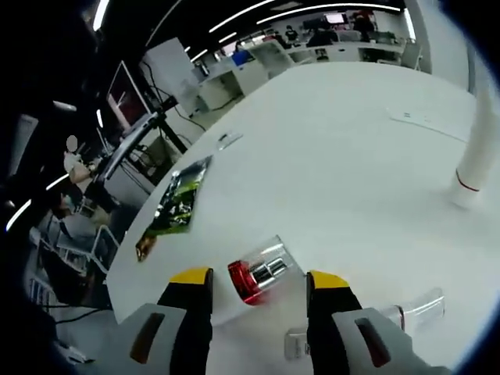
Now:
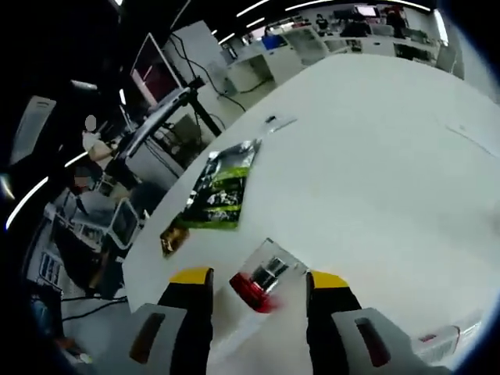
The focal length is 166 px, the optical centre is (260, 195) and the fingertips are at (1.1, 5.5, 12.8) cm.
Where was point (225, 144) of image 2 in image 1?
[185, 163]
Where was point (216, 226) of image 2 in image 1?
[175, 231]
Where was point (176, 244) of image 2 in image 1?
[147, 250]
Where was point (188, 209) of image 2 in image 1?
[156, 220]
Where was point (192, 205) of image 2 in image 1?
[159, 217]
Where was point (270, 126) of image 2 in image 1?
[221, 144]
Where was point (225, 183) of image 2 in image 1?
[183, 195]
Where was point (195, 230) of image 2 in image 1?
[161, 237]
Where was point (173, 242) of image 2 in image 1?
[145, 249]
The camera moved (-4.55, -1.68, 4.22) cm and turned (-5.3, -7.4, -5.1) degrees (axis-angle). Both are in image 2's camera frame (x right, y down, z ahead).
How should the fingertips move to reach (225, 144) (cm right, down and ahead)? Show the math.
In image 1: (185, 163)
Lens distortion: too large to triangulate
Depth ≈ 31.5 cm
Right of the camera ≈ -7.0 cm
Down from the camera ≈ -10.4 cm
From the fingertips = (right, down, depth) - fingertips = (-7.0, -10.4, 31.5) - (1.1, 5.5, 12.8) = (-8.1, -15.9, 18.7) cm
Between the fingers? no
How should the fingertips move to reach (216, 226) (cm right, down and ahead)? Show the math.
In image 1: (175, 231)
Lens distortion: too large to triangulate
Depth ≈ 19.7 cm
Right of the camera ≈ -5.4 cm
Down from the camera ≈ 3.7 cm
From the fingertips = (right, down, depth) - fingertips = (-5.4, 3.7, 19.7) - (1.1, 5.5, 12.8) = (-6.5, -1.8, 6.9) cm
Between the fingers? no
